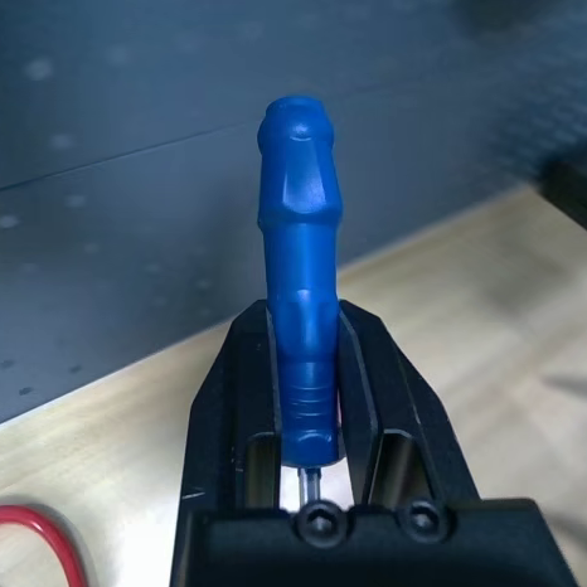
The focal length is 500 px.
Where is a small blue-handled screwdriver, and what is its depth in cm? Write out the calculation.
Location: (301, 200)
Opposite edges: (267, 300), (336, 300)
Size in the image = 336 − 267 = 69 px
Actual size ≈ 1.6 cm
Distance = focal length × actual size ÷ size in the image = 500 × 1.6 ÷ 69 = 11.6 cm
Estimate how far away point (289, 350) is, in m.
0.111
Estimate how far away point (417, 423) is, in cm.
8.5
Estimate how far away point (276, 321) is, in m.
0.112
